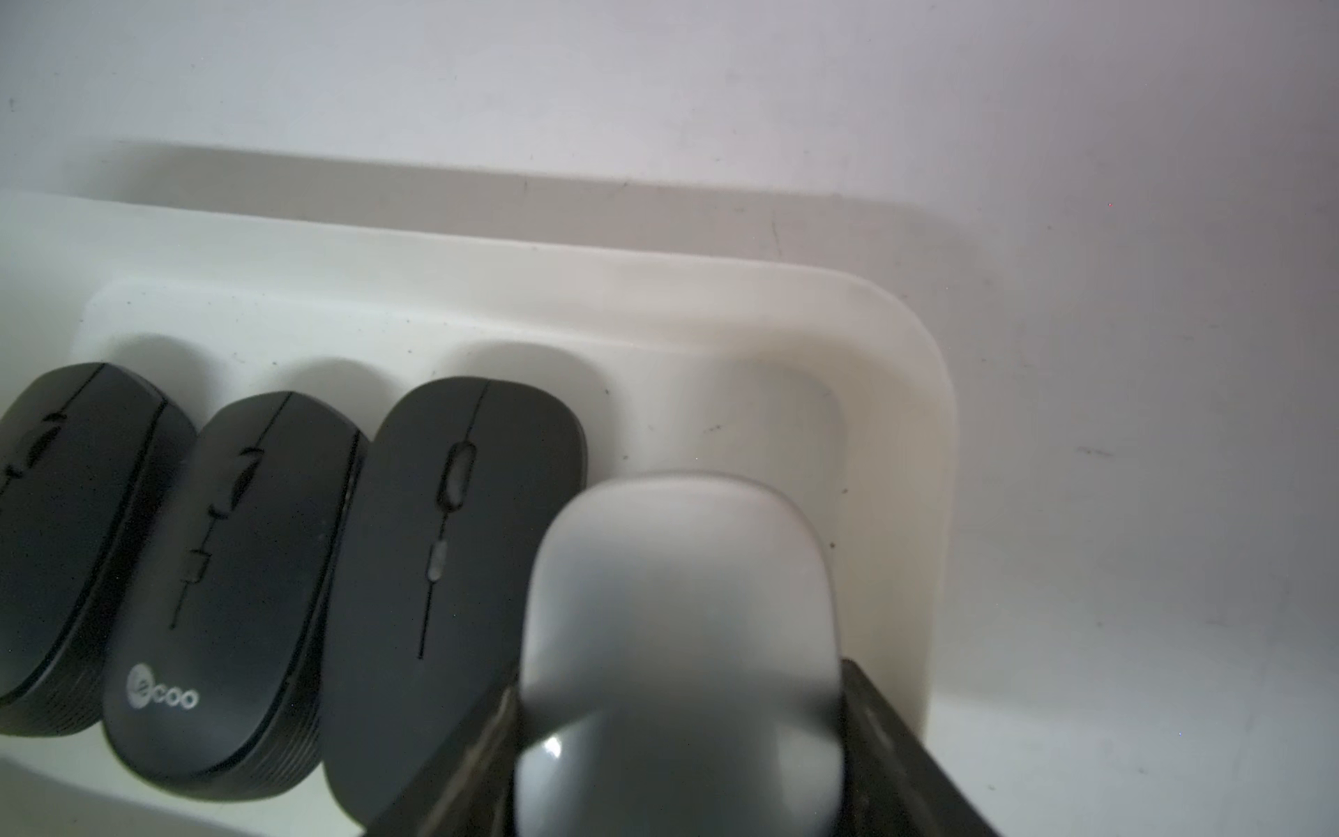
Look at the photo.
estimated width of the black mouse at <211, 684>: 50mm
